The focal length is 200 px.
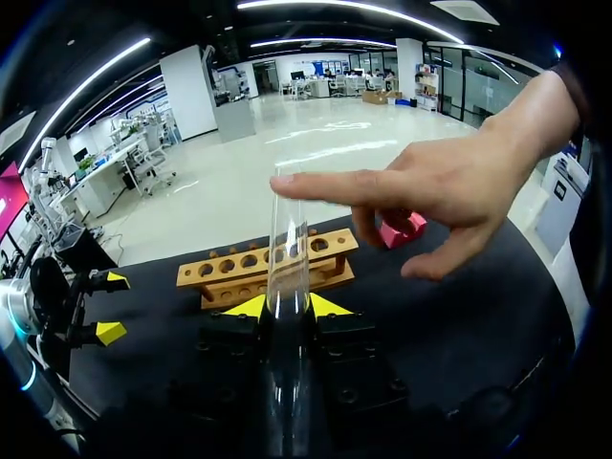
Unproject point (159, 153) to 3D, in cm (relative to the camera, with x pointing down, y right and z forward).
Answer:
(-101.4, -196.5, 236.0)

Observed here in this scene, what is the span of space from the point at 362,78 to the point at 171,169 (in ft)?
20.11

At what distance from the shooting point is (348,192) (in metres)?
0.11

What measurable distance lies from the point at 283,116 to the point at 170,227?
11.818 ft

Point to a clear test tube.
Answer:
(288, 250)

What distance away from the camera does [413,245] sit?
1.057ft

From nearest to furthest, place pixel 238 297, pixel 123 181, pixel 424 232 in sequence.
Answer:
pixel 238 297
pixel 424 232
pixel 123 181

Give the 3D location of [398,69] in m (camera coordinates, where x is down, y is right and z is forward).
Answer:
(-4.803, 3.275, 4.304)

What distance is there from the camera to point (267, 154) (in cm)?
271.4

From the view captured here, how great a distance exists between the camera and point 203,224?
1.74 meters

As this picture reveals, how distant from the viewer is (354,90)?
537.4 cm

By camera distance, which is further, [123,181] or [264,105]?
[264,105]

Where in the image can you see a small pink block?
[402,230]

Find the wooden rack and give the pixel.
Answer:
[263, 268]

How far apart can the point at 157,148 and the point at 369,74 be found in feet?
21.34

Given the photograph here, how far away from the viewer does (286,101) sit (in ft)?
17.55

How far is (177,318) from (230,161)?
2.78 metres

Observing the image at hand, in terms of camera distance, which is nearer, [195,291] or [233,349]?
[233,349]

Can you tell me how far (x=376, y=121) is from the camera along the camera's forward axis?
3451 mm

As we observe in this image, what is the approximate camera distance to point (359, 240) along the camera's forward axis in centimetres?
35.1
